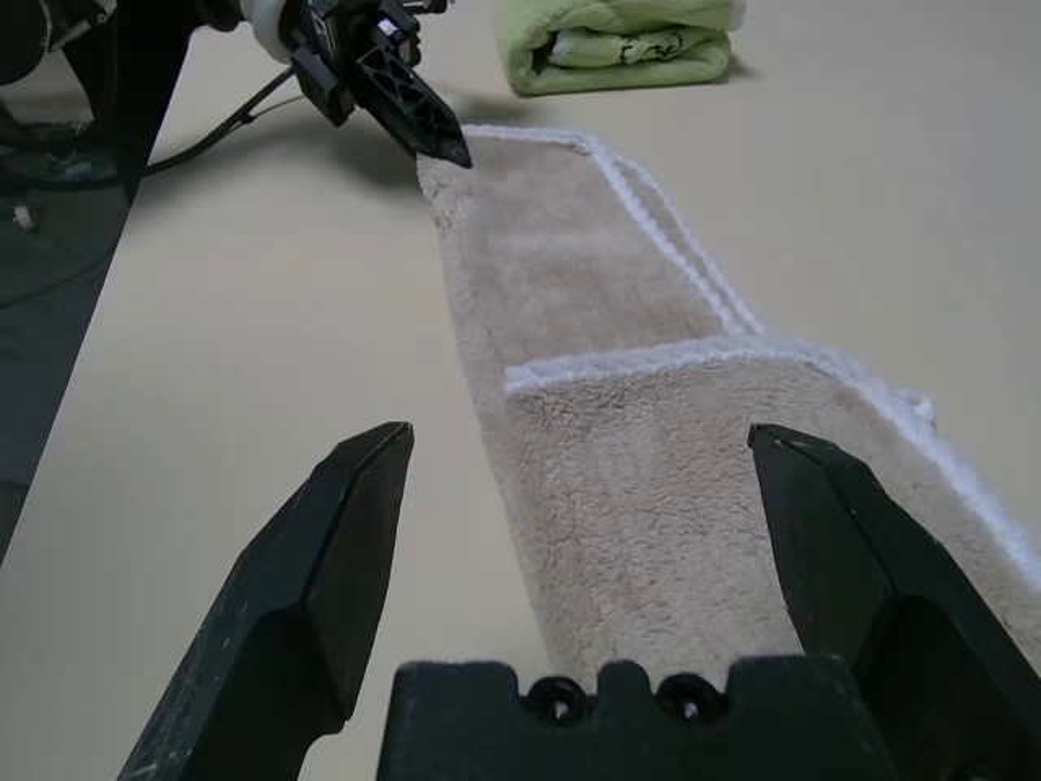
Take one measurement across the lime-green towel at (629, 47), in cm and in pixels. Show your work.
Real size ≈ 17.0 cm
Edges: (500, 47), (729, 47)
Size in pixels = 729 - 500 = 229 px
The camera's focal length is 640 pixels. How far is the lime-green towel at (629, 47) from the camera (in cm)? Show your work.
Distance from the camera = focal length × real size / size in pixels = 640 × 17.0 / 229 = 47.5 cm
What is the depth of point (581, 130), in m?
0.432
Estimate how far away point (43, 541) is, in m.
0.223
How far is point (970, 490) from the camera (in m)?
0.217
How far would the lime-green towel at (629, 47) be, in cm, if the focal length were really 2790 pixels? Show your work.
Distance from the camera = focal length × real size / size in pixels = 2790 × 17.0 / 229 = 207.1 cm
